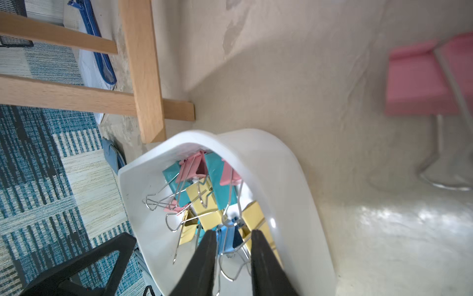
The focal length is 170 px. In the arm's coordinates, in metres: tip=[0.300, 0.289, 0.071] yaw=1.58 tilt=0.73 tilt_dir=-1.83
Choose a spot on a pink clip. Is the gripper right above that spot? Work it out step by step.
Pink clip: at (225, 183)
Where the gripper would land: (281, 196)
Offset right in the picture ≈ -0.038 m
Offset up in the picture ≈ 0.007 m
Picture right, in the arm's axes = (cos(yaw), sin(yaw)) = (cos(1.58), sin(1.58)) = (-0.009, 1.000)
Picture up, in the arm's axes = (-sin(yaw), cos(yaw)) = (-1.000, -0.009)
Move = offset right × picture right + offset up × picture up = -0.038 × (-0.009, 1.000) + 0.007 × (-1.000, -0.009) = (-0.007, -0.038) m
New position = tip + move = (0.300, 0.289) + (-0.007, -0.038) = (0.293, 0.251) m
Length of the move = √((-0.007)² + (-0.038)²) = 0.039 m
Lined up (within 0.02 m)? 0.039 ≥ 0.02, so no
